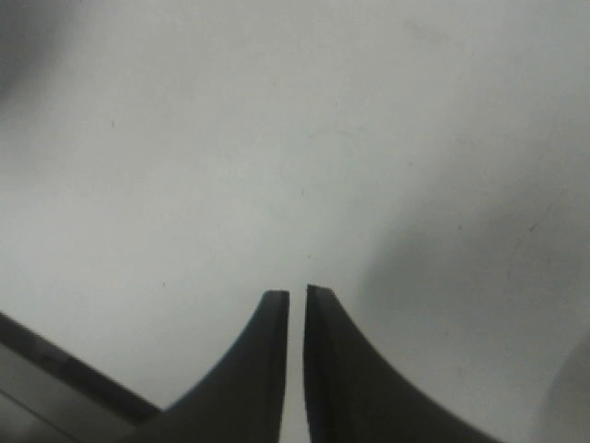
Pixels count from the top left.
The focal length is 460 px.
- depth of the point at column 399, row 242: 21cm
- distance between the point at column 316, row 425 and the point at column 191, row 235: 14cm
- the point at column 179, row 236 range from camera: 23cm
